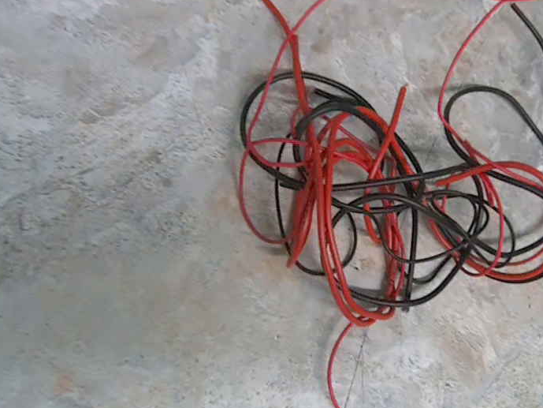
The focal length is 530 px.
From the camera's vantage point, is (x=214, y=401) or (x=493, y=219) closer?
(x=214, y=401)

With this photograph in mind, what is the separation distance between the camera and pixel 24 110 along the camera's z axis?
0.257m

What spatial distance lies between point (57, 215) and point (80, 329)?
0.161 ft

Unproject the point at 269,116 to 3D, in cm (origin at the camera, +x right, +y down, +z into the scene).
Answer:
(0.0, -4.4, 29.0)

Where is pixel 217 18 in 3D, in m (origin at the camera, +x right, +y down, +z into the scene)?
(-0.029, -0.095, 0.297)

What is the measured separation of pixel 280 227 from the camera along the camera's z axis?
0.886 feet

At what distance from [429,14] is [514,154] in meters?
0.100

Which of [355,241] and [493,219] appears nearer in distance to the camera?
[355,241]

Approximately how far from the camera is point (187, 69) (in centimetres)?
28.5

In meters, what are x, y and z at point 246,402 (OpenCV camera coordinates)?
(-0.011, 0.087, 0.247)

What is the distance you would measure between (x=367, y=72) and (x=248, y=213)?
0.368 ft

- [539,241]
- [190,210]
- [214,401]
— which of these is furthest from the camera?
[539,241]

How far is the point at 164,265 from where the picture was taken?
25.5 cm

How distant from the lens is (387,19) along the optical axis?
329 millimetres

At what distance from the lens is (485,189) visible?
302 millimetres

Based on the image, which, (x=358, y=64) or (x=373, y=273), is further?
(x=358, y=64)

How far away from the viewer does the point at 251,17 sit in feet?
0.995

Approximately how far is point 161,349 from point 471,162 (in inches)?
8.02

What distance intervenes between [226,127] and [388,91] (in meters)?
0.103

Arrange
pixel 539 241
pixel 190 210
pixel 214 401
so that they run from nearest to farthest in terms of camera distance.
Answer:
1. pixel 214 401
2. pixel 190 210
3. pixel 539 241

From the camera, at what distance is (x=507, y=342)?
0.958 feet

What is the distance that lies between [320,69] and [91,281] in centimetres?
16.3

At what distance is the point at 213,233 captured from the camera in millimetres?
265
